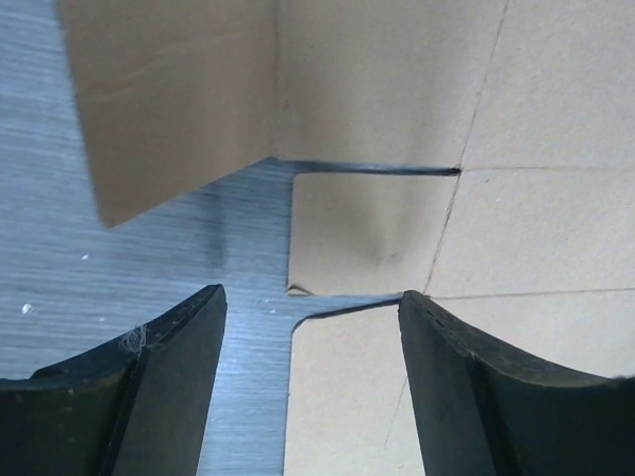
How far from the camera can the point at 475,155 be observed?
0.144 metres

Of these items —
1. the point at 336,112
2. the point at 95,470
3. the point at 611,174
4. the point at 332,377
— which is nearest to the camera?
the point at 95,470

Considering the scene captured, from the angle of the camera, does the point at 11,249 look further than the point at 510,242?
No

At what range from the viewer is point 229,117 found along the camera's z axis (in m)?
0.117

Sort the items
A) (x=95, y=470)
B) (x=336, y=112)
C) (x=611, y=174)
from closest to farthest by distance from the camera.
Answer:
(x=95, y=470), (x=336, y=112), (x=611, y=174)

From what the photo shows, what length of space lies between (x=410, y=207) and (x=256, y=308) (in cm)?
7.2

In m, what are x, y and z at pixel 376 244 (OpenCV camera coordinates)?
(0.022, 0.003, 0.159)

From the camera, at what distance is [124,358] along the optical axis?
82mm

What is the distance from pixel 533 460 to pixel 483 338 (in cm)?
3.6

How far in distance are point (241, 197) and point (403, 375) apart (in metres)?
0.127

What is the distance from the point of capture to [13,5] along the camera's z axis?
4.00 inches

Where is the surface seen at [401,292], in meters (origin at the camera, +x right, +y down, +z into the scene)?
(0.035, 0.023, 0.175)

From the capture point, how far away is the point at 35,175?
0.126 metres

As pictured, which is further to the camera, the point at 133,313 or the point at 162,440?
the point at 133,313

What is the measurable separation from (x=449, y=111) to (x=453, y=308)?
0.091 m

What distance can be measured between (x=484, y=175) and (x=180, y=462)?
0.429 ft

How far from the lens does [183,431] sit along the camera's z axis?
103 mm

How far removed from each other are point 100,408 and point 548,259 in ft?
0.574

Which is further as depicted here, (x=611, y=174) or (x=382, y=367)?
(x=382, y=367)

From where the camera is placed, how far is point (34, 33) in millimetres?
105

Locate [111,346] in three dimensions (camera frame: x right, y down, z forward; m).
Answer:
(-0.045, 0.024, 0.089)

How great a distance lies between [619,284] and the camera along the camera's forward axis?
0.192m

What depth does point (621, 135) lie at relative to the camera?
0.148 meters
